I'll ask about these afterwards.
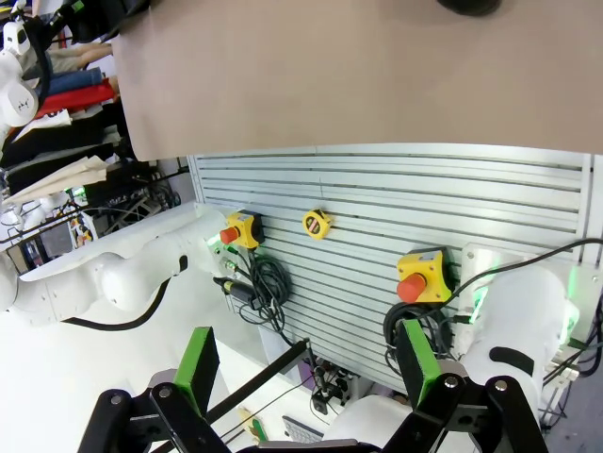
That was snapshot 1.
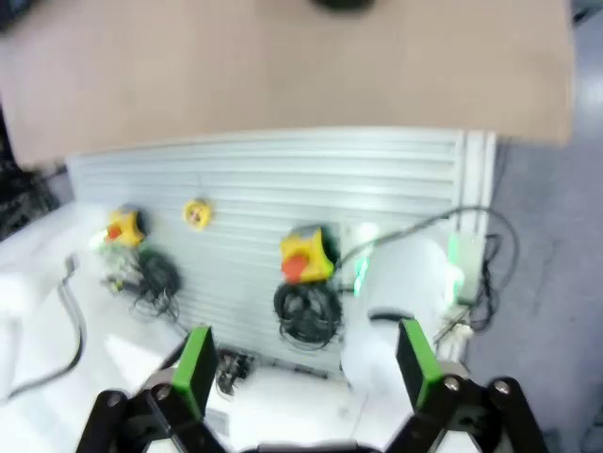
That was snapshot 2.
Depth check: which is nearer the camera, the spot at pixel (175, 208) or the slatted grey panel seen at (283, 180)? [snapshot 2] slatted grey panel seen at (283, 180)
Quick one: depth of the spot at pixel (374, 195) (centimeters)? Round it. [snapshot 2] 55
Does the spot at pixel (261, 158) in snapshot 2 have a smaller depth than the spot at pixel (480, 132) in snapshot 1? no
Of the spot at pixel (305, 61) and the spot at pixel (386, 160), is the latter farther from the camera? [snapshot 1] yes
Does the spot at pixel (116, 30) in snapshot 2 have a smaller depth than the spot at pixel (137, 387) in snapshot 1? yes
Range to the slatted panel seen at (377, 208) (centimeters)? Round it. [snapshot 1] 62
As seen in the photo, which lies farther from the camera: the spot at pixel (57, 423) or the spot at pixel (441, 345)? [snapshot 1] spot at pixel (57, 423)
